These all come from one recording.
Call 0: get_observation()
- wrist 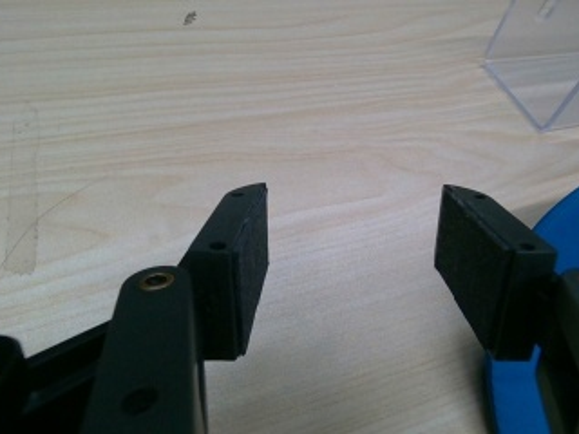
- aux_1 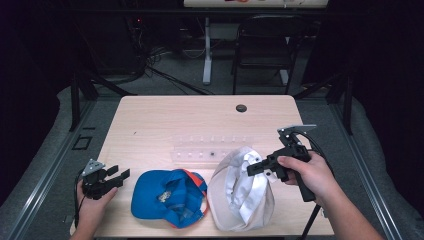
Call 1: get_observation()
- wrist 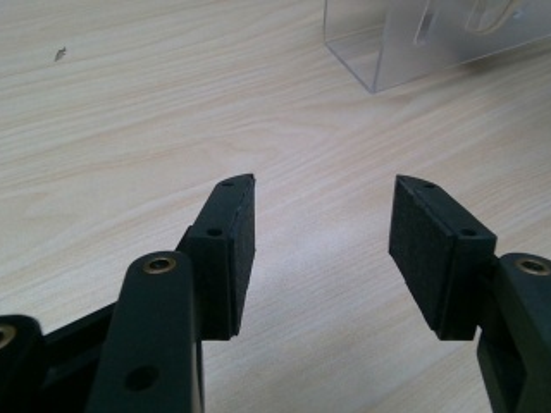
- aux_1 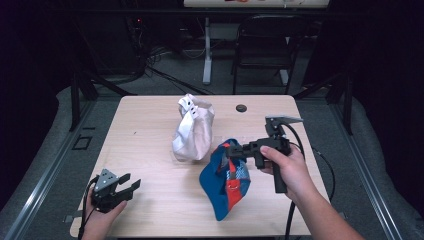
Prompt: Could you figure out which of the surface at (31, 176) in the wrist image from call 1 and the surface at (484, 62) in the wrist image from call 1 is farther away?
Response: The surface at (484, 62) in the wrist image from call 1

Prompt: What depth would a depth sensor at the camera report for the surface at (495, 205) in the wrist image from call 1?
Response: 18.1 centimetres

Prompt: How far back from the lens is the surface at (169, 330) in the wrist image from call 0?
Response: 6.3 centimetres

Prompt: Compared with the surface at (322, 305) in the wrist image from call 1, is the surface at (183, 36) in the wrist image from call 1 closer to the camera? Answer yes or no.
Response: No

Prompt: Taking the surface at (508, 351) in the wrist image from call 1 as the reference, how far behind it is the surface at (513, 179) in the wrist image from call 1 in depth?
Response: 12.2 centimetres

